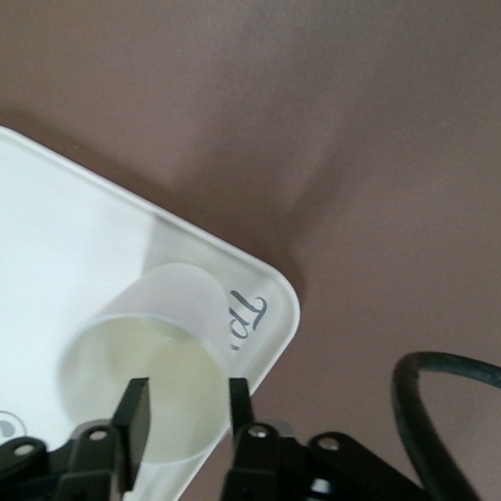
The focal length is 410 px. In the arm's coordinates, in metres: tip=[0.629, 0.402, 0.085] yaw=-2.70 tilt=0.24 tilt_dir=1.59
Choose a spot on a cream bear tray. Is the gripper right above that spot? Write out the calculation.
Cream bear tray: pixel (27, 242)
Spot straight below the gripper: (208, 304)
Gap right in the image ~ -0.107 m
Gap up in the image ~ 0.038 m
Image right, in the arm's axes = (cos(yaw), sin(yaw)) = (cos(-2.70), sin(-2.70)) = (-0.904, -0.427)
Image up, in the arm's axes = (-sin(yaw), cos(yaw)) = (0.427, -0.904)
Move = gap right * image right + gap up * image up = -0.107 * (-0.904, -0.427) + 0.038 * (0.427, -0.904) = (0.113, 0.011) m
Target = tip + move = (0.629, 0.402) + (0.113, 0.011) = (0.742, 0.413) m
Length of the move = sqrt(0.113**2 + 0.011**2) = 0.114 m
Lined up (within 0.02 m)? 0.114 >= 0.02, so no
